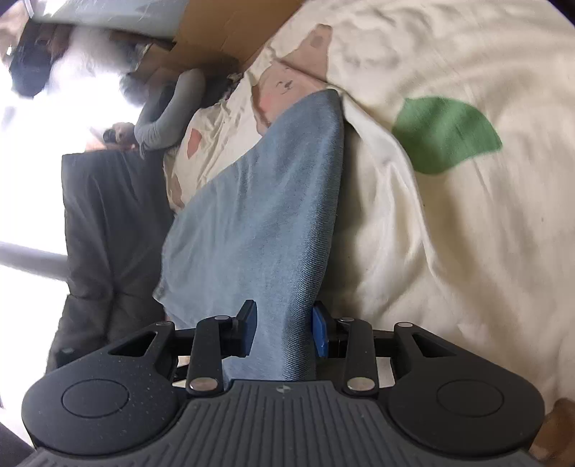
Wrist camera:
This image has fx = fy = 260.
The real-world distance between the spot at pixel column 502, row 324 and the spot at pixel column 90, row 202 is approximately 36.4 inches.
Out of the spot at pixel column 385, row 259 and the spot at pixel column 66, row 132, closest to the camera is the spot at pixel column 385, row 259.
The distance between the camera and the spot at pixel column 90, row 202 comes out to 26.4 inches.
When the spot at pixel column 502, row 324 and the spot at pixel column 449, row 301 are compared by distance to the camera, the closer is the spot at pixel column 502, row 324.
